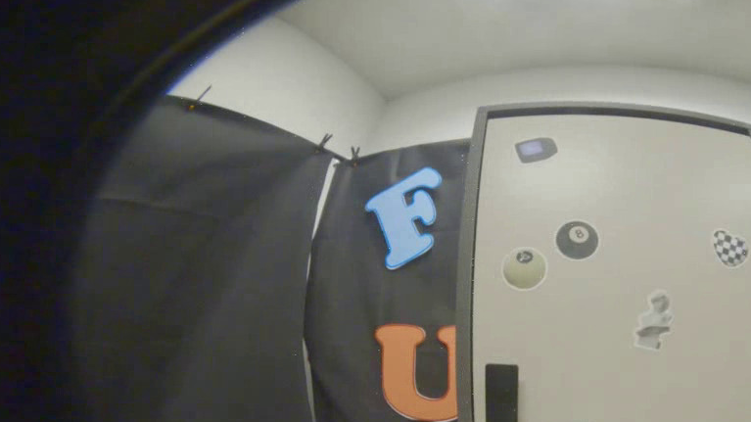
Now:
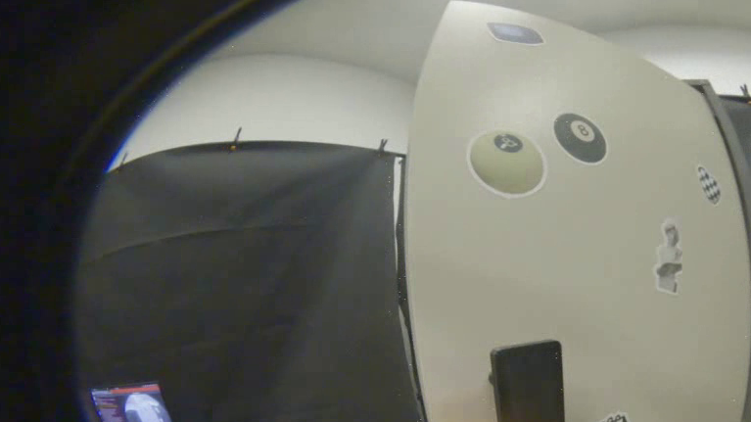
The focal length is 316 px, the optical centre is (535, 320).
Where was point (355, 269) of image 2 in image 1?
[267, 285]
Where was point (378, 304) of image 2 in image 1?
[283, 327]
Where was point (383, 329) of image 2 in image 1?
[285, 355]
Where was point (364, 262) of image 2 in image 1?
[277, 278]
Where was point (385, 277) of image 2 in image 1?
[294, 298]
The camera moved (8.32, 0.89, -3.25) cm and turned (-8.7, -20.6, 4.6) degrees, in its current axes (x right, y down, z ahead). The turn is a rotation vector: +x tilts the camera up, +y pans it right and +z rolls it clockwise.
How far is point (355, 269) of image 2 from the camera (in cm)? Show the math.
Same point in image 1: (267, 285)
Lens distortion: too large to triangulate
Estimated depth: about 105.6 cm
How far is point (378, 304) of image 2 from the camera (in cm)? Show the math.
Same point in image 1: (283, 327)
Lens distortion: too large to triangulate
Estimated depth: about 113.1 cm
